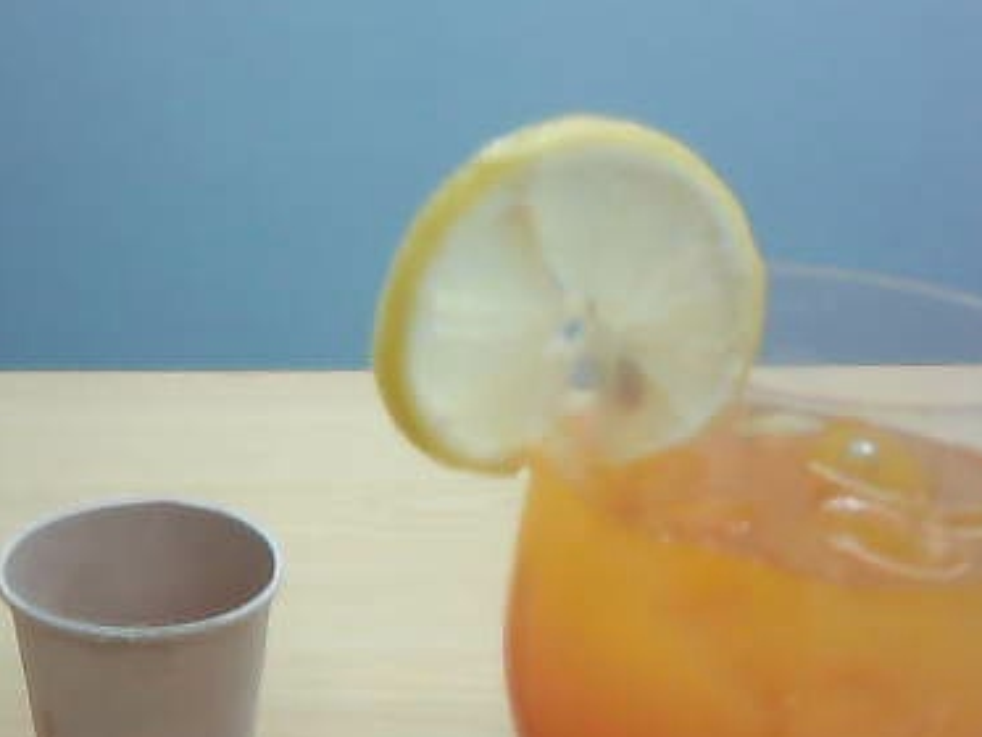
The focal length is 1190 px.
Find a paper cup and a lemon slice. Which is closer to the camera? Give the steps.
Paper cup: at (140, 601), depth: about 35.5 cm
Lemon slice: at (580, 272), depth: about 17.1 cm
Depths: 17.1 < 35.5
Closer to the camera: lemon slice
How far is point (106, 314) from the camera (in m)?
1.690
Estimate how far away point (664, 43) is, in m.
1.671
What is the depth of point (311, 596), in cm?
48.4
